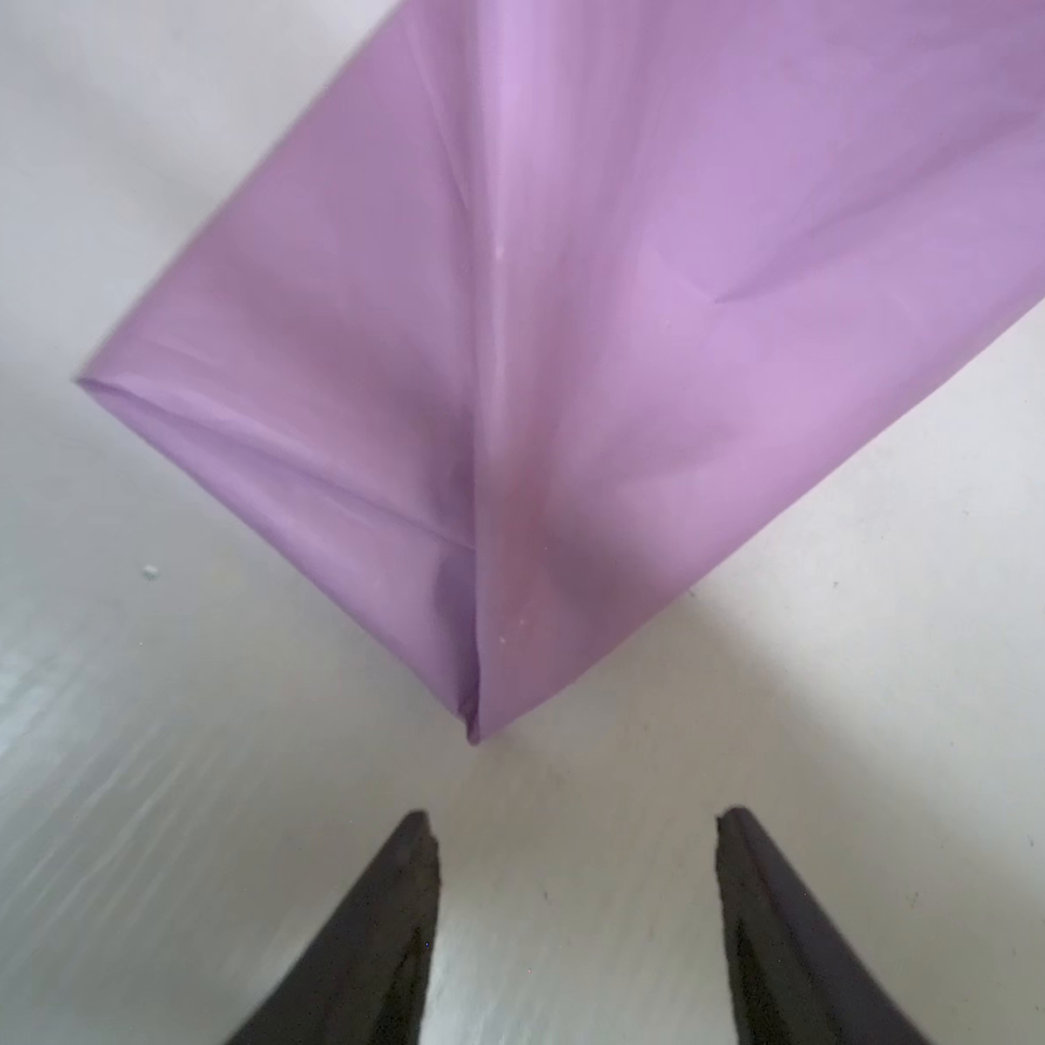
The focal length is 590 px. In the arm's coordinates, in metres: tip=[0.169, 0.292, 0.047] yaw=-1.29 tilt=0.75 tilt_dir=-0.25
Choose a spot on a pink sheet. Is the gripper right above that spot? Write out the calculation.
Pink sheet: at (738, 266)
Going straight down, the gripper lands at: (495, 779)
Gap right in the picture ≈ 0.064 m
Gap up in the picture ≈ 0.125 m
Picture right, in the arm's axes = (cos(yaw), sin(yaw)) = (cos(-1.29), sin(-1.29)) = (0.277, -0.961)
Picture up, in the arm's axes = (-sin(yaw), cos(yaw)) = (0.961, 0.277)
Move = gap right * picture right + gap up * picture up = 0.064 * (0.277, -0.961) + 0.125 * (0.961, 0.277) = (0.138, -0.027) m
Target = tip + move = (0.169, 0.292) + (0.138, -0.027) = (0.307, 0.265) m
Length of the move = sqrt(0.138^2 + (-0.027)^2) = 0.141 m
Lined up (within 0.02 m)? 0.141 >= 0.02, so no
